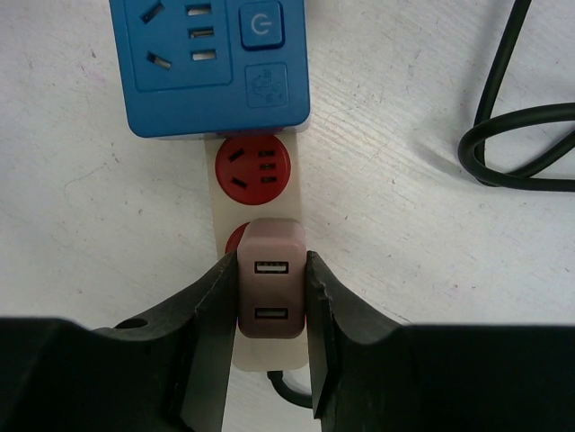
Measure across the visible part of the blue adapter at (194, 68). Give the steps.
Actual span ≈ 5.8 cm
Endpoints: (120, 68), (307, 68)
Span in the image = 307 - 120 = 187 px
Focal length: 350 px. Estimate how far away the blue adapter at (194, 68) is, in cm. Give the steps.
Depth = focal length × actual span / span in the image = 350 × 5.8 / 187 = 10.9 cm
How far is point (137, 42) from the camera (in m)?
0.107
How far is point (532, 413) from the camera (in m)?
0.029
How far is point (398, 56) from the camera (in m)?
0.188
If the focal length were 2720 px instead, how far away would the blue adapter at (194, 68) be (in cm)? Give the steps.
Depth = focal length × actual span / span in the image = 2720 × 5.8 / 187 = 84.4 cm
